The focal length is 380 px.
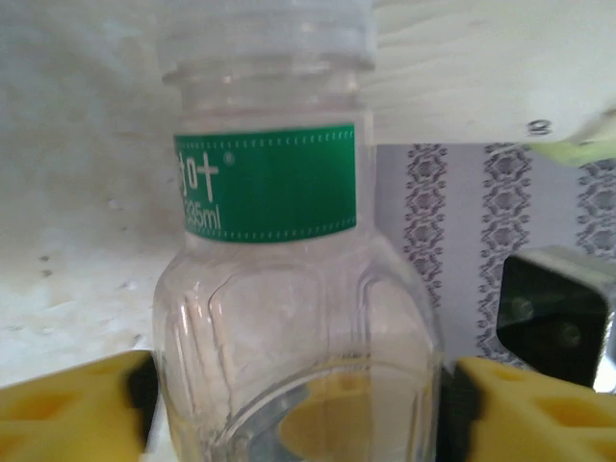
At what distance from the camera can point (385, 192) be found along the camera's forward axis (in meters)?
0.73

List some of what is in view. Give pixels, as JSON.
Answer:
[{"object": "green band", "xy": [279, 185]}]

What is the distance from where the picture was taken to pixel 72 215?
0.21 m

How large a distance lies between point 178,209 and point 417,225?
51.5 cm

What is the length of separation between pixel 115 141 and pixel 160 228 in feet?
0.21

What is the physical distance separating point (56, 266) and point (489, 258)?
623mm

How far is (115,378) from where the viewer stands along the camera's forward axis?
0.248 ft

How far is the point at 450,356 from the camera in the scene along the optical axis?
656 millimetres

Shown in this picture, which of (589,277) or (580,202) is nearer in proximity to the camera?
(589,277)

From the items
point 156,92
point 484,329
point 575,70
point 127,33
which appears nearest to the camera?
point 575,70

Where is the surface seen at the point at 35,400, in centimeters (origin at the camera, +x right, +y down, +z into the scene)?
(-5.0, 3.1, 7.0)

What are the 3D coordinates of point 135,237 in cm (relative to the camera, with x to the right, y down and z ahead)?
(-11.0, 0.2, 25.0)

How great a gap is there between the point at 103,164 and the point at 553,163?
0.64 metres

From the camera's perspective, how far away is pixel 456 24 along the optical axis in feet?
0.63

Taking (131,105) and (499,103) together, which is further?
(131,105)

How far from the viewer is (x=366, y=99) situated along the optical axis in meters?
0.25

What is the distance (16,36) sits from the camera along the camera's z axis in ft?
0.61

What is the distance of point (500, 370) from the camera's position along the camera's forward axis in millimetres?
82
